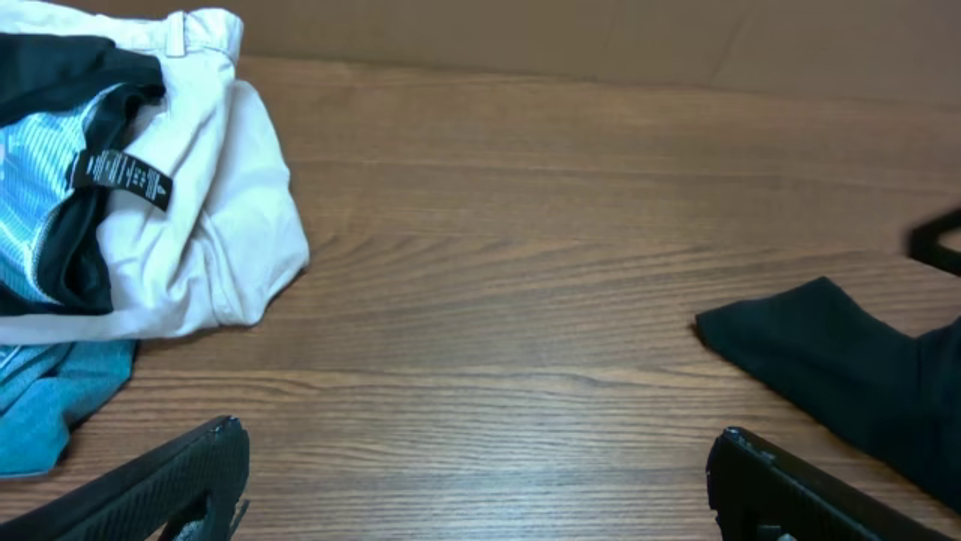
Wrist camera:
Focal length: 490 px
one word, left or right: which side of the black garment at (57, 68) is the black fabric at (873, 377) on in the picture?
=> right
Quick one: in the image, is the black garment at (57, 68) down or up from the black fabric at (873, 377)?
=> up
